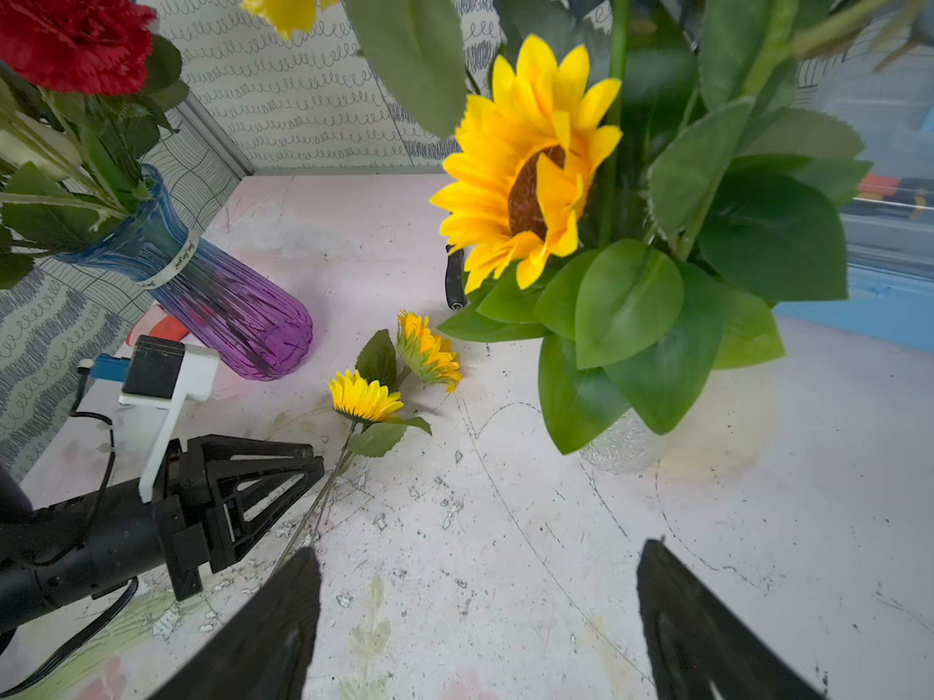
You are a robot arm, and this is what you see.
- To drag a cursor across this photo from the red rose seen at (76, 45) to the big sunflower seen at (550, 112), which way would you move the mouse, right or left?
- right
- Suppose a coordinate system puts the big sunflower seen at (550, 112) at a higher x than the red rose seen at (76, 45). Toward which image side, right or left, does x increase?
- right
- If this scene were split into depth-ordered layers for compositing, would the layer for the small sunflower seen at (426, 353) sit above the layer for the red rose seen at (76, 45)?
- no
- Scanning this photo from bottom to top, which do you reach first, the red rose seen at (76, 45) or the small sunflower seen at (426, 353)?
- the small sunflower
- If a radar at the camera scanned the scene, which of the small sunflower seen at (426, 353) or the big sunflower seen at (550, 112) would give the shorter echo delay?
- the big sunflower
